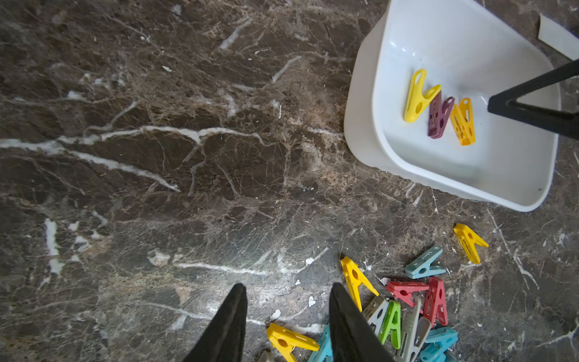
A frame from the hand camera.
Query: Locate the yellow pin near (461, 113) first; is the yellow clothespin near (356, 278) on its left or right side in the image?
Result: left
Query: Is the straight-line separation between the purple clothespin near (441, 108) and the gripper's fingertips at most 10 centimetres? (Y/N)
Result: N
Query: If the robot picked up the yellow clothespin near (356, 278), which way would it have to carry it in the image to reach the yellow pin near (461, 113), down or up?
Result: up
